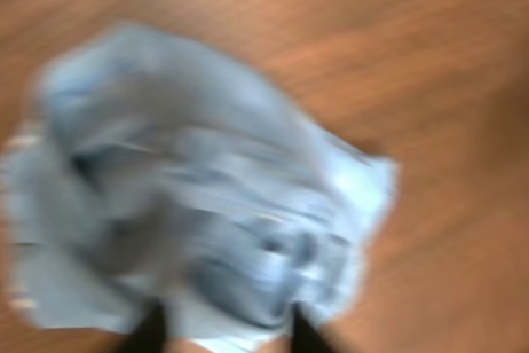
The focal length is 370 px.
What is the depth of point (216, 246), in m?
0.250
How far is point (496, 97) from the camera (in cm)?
27.5
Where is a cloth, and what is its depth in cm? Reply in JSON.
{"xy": [186, 197], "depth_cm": 24.0}
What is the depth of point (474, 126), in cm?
28.0
